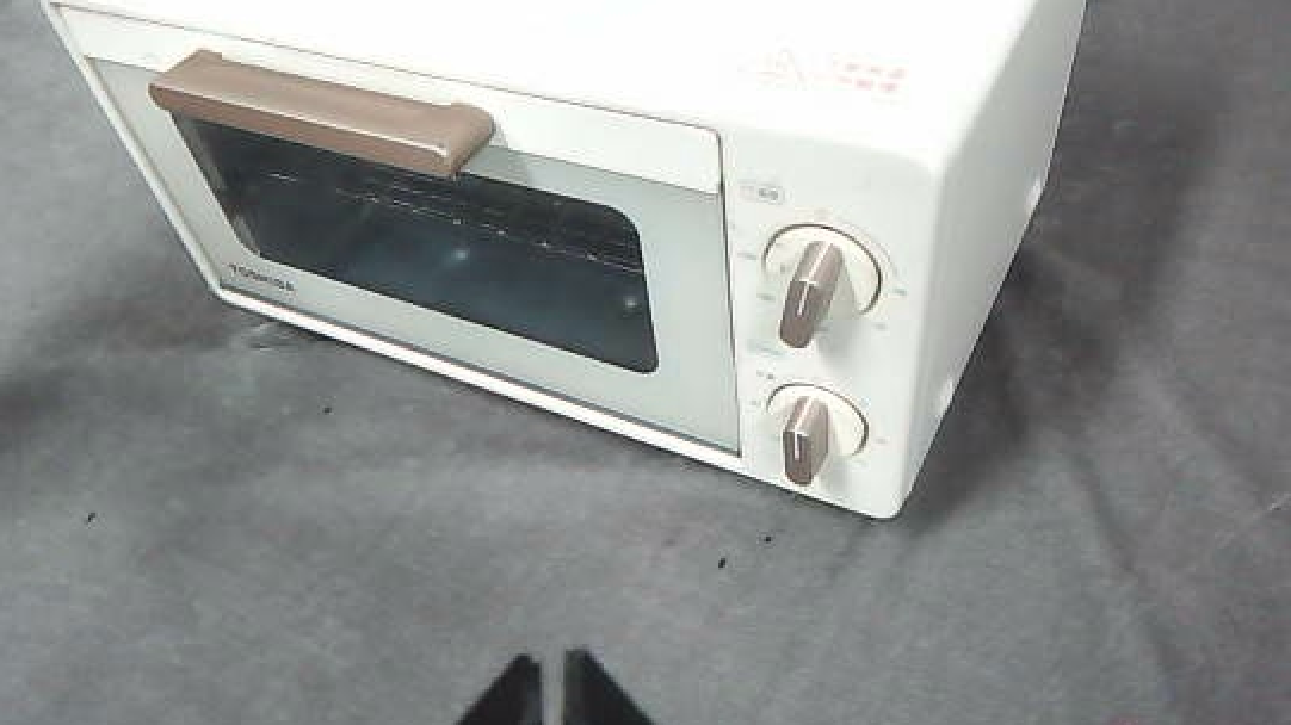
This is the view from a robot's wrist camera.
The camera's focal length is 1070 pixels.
Operator: What's the distance to the beige bar handle @ (354,122) from the camera position?
Robot: Approximately 363 millimetres.
Operator: The beige bar handle @ (354,122) less wide than 53 millimetres?
Robot: Yes.
